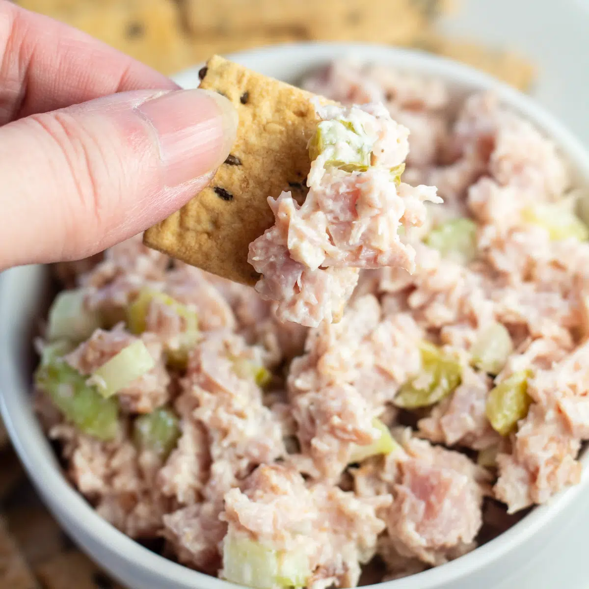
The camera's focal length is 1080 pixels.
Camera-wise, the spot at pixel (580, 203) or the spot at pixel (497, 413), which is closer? Should be the spot at pixel (497, 413).
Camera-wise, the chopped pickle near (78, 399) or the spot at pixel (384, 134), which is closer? Should be the spot at pixel (384, 134).
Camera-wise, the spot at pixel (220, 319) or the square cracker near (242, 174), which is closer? Should be the square cracker near (242, 174).
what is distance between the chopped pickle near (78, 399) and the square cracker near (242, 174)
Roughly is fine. I'd say 5 cm.
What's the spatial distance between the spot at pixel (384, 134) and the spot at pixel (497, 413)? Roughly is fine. Straight line: 5 cm.
